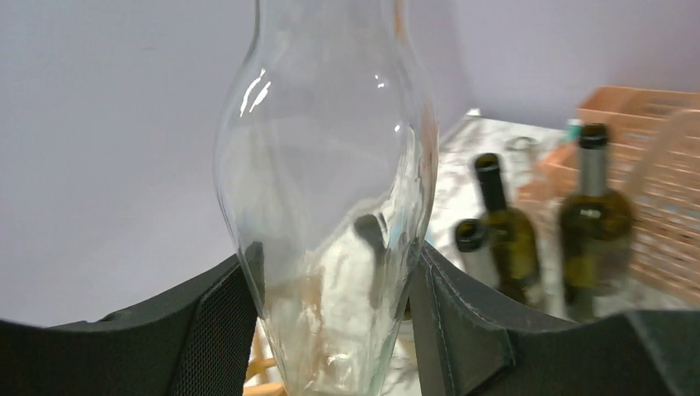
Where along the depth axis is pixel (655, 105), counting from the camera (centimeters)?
Pixel (655, 105) sits about 64.3 cm away.
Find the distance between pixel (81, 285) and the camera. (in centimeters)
Close to 57.2 cm.
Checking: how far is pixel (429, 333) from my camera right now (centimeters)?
Around 10.7 cm.
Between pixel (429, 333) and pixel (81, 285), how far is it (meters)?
approx 0.664 m
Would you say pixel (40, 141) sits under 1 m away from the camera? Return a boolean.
true
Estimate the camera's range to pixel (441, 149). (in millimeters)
Close to 912 mm.
